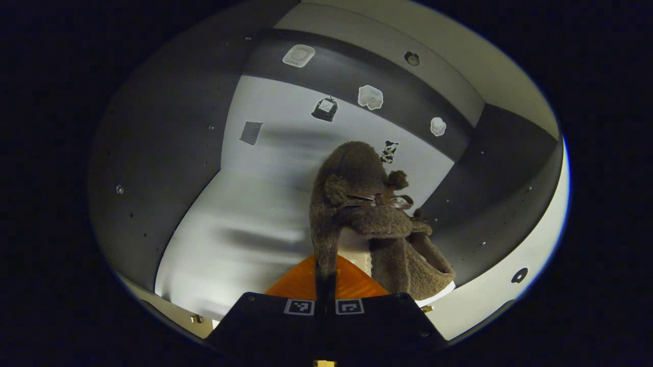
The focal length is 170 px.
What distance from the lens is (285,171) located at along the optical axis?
0.282 m

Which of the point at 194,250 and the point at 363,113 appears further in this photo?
the point at 363,113

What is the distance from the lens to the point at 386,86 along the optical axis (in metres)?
0.203

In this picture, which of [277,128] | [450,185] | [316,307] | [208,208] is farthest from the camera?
[450,185]

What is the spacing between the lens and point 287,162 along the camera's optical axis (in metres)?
0.272

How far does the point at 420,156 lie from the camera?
0.299m

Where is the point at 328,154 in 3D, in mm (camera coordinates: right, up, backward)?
(4, 61, -273)

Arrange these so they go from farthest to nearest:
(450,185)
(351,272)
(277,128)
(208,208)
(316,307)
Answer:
1. (450,185)
2. (277,128)
3. (208,208)
4. (351,272)
5. (316,307)

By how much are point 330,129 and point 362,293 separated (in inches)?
9.63

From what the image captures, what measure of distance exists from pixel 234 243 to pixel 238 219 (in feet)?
0.141

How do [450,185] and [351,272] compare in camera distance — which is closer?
[351,272]

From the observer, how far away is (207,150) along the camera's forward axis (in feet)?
0.598

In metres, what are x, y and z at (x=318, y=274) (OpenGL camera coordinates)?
(-0.006, -0.070, -0.097)

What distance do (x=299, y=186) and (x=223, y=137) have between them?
0.174 m

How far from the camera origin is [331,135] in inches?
9.91

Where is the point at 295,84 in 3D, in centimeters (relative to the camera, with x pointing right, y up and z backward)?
(-4.5, 16.8, -19.1)

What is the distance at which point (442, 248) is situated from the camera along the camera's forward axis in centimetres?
29.4

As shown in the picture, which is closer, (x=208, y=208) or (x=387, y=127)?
(x=208, y=208)

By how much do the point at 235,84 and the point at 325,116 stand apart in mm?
154

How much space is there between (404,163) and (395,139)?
67 millimetres

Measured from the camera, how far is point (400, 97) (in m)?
0.216

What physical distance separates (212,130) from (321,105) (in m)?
0.165

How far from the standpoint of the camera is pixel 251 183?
0.873 ft
